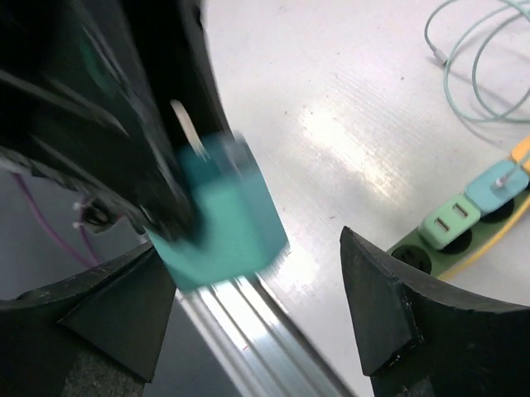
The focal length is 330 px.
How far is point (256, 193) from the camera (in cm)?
11.0
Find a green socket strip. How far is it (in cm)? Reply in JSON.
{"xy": [445, 258], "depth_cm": 29.5}
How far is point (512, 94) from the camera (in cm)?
32.8
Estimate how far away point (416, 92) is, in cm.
36.4
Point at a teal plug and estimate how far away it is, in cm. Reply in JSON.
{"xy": [240, 237], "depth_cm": 10.8}
